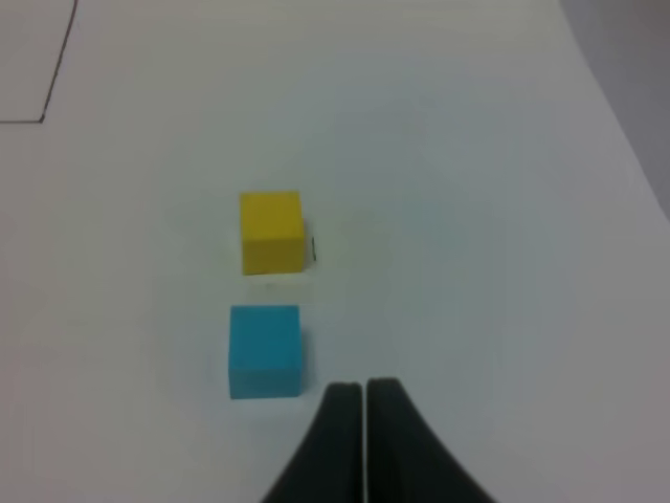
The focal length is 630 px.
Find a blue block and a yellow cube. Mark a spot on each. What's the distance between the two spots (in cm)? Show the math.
Blue block: pixel (266, 341), depth ≈ 34.2 cm
Yellow cube: pixel (273, 227), depth ≈ 38.9 cm
Difference in the image plane ≈ 6.3 cm
Depth difference = 38.9 - 34.2 = 4.7 cm
Distance = √(difference in the image plane² + depth difference²) = √(6.3² + 4.7²) = 7.9 cm
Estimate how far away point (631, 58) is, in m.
0.540
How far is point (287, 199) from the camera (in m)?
0.404
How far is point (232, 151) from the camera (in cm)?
48.2
